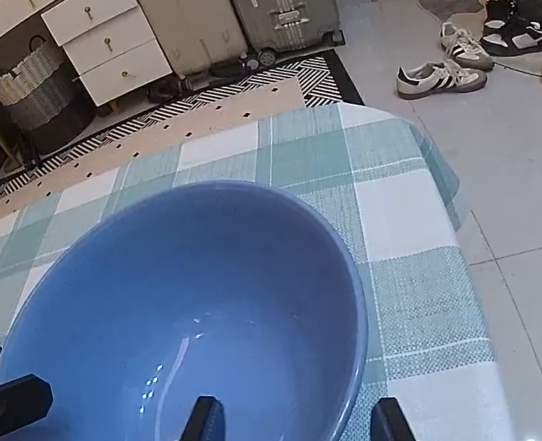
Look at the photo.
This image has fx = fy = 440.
Given pixel (x=435, y=141) and pixel (x=389, y=377), return the one closer to the camera. It's pixel (x=389, y=377).
Camera-to-large blue bowl located at (x=182, y=359) range (centimetres)? Roughly 22.5 cm.
Which of pixel (x=434, y=107) and pixel (x=137, y=183) is the camera farther from? Pixel (x=434, y=107).
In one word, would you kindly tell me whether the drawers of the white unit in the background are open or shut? Shut
Pixel (x=440, y=139) closer than the checked tablecloth located at (x=410, y=309)? No.
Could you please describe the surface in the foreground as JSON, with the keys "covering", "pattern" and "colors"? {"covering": "tablecloth", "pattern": "checked", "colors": ["teal", "white"]}
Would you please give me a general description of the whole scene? A large blue bowl sits on a table covered with a teal and white checked cloth, with dark gripper tips showing at the bottom edge of the view. Behind the table, a black and cream patterned rug lies on a pale tiled floor, near a white drawer unit, a dark woven basket and what look like suitcases. Some shoes are on the floor at the upper right.
